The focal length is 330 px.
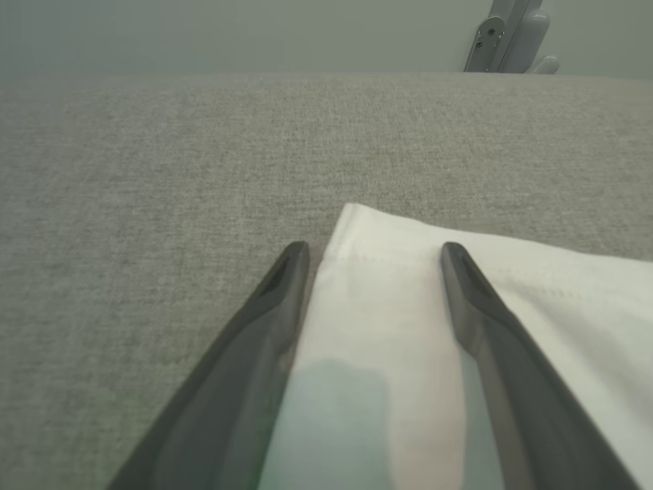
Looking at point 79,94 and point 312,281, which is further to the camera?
point 79,94

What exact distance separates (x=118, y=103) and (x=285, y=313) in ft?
0.397

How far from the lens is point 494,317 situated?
2.89 inches

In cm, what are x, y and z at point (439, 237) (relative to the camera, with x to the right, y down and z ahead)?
(3.5, -0.2, 10.0)

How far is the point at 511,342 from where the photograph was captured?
0.068m

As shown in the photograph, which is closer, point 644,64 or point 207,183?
point 207,183

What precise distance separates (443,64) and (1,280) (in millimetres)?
495

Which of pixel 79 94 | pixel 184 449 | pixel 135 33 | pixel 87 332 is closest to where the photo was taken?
pixel 184 449

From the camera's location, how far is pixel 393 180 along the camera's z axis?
11.2 cm

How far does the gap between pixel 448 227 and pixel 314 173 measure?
0.161 ft

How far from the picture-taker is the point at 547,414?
0.056 m

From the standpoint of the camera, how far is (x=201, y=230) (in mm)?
105

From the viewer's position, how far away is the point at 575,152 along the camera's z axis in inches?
4.65

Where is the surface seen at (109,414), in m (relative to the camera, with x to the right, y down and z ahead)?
(-0.050, 0.039, 0.082)

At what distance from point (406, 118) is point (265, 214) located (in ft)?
0.231

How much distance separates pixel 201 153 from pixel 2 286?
0.068 metres

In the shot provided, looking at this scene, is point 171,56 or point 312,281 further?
point 171,56

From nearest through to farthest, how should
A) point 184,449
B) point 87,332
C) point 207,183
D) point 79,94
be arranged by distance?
1. point 184,449
2. point 87,332
3. point 207,183
4. point 79,94

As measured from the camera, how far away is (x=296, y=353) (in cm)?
8.6

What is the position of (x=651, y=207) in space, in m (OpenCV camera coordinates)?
(0.117, -0.013, 0.103)

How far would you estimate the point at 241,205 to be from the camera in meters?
0.109

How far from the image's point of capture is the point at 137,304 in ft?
0.309

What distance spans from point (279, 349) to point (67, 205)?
86 millimetres
